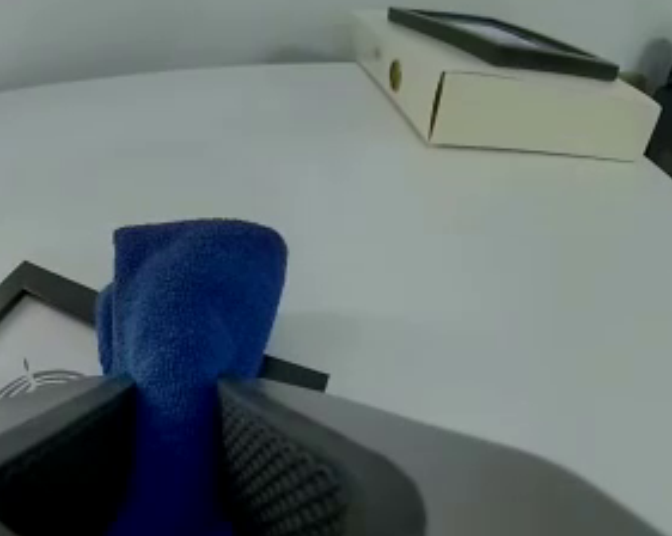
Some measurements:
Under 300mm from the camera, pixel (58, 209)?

yes

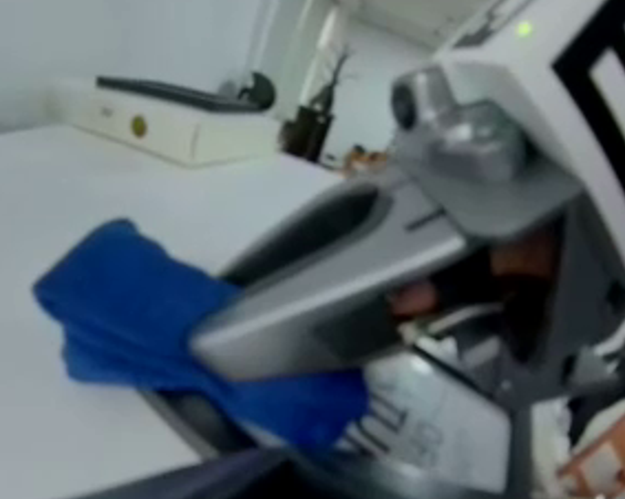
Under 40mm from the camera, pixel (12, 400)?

no

